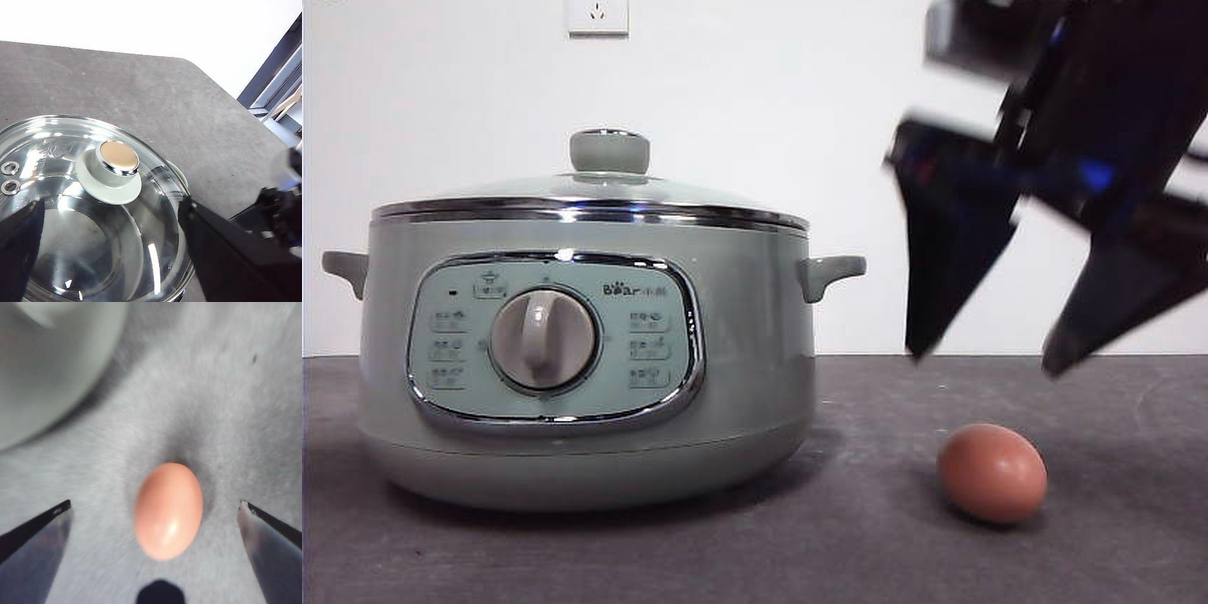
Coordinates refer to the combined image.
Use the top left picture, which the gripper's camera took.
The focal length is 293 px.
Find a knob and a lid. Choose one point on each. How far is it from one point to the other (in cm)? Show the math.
Knob: pixel (114, 162), depth ≈ 25.6 cm
Lid: pixel (76, 205), depth ≈ 40.7 cm
Offset across the image ≈ 8.6 cm
Depth offset = 40.7 - 25.6 = 15.1 cm
Total distance = √(offset across the image² + depth offset²) = √(8.6² + 15.1²) = 17.4 cm
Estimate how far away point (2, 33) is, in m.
0.70
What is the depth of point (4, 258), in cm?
9.0
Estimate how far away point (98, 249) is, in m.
0.40
